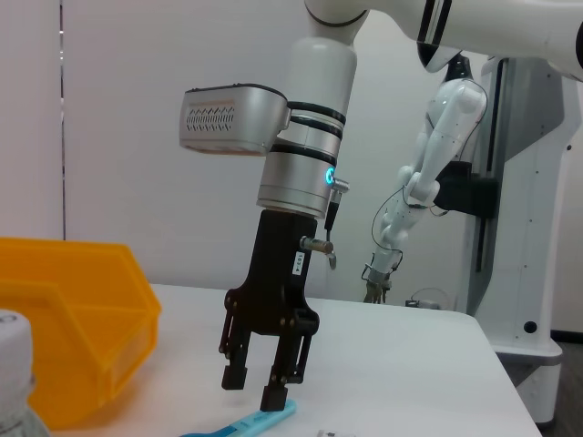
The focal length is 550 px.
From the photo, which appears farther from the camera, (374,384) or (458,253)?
(458,253)

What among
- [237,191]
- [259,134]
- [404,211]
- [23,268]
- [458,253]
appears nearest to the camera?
[259,134]

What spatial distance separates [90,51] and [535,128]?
148.8 cm

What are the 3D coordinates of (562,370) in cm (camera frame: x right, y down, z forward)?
(117.2, 63.7, 237.2)

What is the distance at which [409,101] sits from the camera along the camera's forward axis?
94.82 inches

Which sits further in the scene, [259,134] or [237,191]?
[237,191]

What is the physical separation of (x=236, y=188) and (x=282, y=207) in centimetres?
39.2

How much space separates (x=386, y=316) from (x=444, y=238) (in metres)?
1.750

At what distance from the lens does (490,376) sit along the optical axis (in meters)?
0.550

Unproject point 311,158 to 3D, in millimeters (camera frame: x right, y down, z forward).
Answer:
(20, -47, 422)

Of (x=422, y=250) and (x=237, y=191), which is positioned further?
(x=422, y=250)

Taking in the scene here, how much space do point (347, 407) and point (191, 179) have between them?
0.442 meters

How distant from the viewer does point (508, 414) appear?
18.78 inches

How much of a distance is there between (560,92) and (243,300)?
167.4 centimetres

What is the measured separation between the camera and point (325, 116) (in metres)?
0.429

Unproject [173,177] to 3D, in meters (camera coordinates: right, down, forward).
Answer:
(-0.163, -0.063, 0.811)

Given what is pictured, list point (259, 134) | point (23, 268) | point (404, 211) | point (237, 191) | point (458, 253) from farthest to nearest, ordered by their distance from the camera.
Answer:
point (458, 253) → point (404, 211) → point (237, 191) → point (23, 268) → point (259, 134)

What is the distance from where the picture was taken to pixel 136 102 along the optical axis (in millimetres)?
800

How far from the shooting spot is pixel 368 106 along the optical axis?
244.1 centimetres

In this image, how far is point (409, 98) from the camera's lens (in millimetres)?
2407

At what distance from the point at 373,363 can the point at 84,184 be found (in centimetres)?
50.6

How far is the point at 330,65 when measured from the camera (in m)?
0.434

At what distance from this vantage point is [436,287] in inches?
94.47
